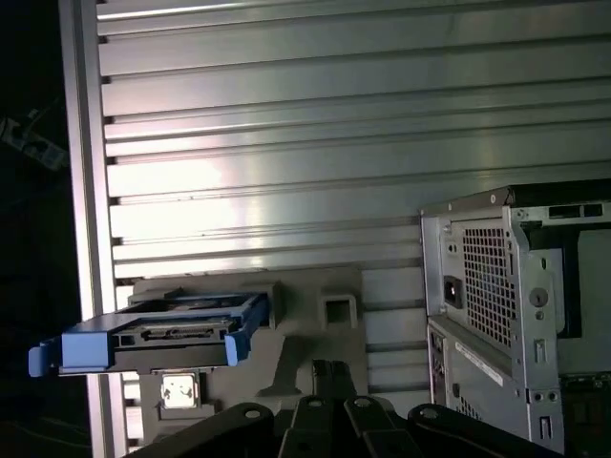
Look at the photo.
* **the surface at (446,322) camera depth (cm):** 32.1
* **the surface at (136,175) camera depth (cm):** 36.7
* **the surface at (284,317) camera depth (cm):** 35.8
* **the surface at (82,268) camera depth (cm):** 36.7
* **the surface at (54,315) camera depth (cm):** 120.6
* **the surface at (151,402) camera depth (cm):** 35.6
